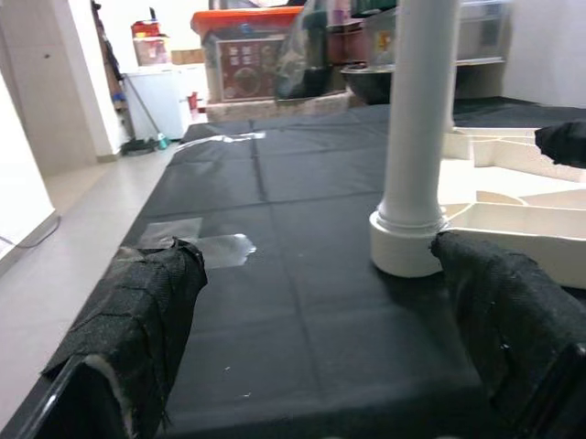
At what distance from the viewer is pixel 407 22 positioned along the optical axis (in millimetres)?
228

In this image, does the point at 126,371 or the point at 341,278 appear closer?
the point at 126,371

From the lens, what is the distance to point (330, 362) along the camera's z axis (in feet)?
0.686

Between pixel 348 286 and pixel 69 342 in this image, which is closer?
pixel 69 342

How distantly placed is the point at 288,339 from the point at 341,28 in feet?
4.322

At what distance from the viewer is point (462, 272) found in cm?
8.9

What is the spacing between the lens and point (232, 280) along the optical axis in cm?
28.8

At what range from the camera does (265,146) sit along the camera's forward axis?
0.658m

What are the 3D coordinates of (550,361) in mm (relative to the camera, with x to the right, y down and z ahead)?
(42, 23, 61)

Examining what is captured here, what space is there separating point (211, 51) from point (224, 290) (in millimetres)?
1189

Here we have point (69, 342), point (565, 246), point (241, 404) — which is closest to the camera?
point (69, 342)

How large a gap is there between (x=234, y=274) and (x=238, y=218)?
0.358ft

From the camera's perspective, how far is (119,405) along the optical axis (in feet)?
0.203

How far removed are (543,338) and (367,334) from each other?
0.172m

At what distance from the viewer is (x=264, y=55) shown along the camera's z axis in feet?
4.090

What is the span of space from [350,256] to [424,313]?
3.34 inches

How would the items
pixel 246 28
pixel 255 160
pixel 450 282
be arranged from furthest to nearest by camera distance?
pixel 246 28, pixel 255 160, pixel 450 282

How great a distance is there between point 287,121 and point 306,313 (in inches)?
26.38

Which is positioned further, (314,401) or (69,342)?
(314,401)

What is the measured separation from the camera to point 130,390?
2.52 inches

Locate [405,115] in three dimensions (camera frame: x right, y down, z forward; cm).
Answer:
(7.3, -7.2, 24.7)

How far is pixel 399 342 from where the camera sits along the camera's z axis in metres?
0.220

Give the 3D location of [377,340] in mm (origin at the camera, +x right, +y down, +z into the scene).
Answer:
(49, 70, 222)
